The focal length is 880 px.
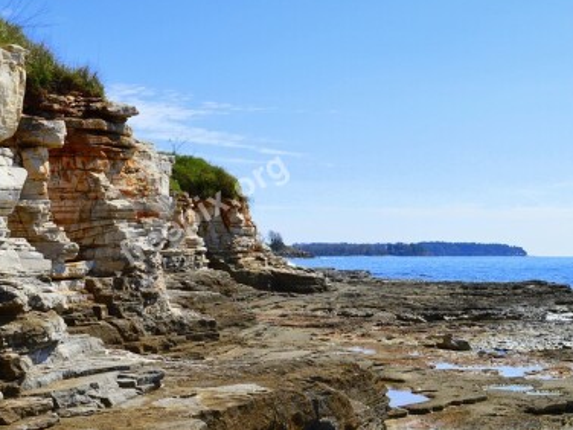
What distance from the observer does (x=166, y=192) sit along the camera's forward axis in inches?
1007

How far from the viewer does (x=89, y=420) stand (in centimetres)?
971

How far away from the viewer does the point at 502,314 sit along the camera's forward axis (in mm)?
41367

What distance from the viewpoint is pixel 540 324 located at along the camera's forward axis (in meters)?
38.5

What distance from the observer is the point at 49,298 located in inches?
434

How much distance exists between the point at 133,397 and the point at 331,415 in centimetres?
295

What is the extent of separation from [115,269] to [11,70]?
561 centimetres

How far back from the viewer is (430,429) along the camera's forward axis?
1808cm

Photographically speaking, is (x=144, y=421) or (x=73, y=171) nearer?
(x=144, y=421)

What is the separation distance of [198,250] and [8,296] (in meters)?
29.7

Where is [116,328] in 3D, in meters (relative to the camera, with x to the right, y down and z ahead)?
(-3.05, 2.03, 15.49)

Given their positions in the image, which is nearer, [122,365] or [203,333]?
[122,365]

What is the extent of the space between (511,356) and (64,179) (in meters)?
17.0

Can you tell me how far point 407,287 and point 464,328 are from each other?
22.9m

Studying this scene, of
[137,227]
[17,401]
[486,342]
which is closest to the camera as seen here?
[17,401]

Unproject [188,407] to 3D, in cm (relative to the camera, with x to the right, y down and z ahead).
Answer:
(-116, 227, 1018)

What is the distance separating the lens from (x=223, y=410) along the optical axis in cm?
1023

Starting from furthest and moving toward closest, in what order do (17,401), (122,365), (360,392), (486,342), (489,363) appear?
1. (486,342)
2. (489,363)
3. (360,392)
4. (122,365)
5. (17,401)

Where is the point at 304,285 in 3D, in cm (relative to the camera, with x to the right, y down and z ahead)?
(94, 389, 4790)

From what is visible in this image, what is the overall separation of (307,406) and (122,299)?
577cm

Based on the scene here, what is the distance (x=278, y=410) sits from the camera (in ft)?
36.7

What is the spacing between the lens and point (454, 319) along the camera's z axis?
129 feet
